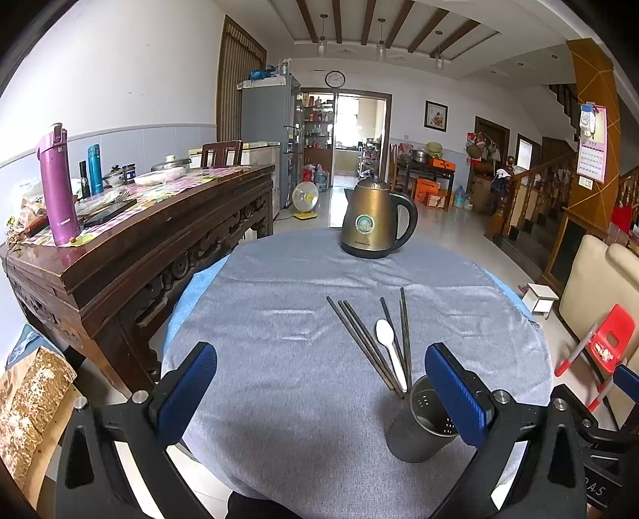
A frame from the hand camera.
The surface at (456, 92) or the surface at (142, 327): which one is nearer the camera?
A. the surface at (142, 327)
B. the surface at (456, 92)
A
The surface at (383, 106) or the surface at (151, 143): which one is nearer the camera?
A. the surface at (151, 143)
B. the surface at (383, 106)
A
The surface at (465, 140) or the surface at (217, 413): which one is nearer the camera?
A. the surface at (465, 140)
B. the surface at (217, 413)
B
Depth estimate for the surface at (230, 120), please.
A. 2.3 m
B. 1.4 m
A
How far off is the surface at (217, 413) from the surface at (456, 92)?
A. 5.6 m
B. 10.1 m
A
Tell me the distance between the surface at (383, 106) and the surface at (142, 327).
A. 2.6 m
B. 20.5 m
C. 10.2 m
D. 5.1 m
D
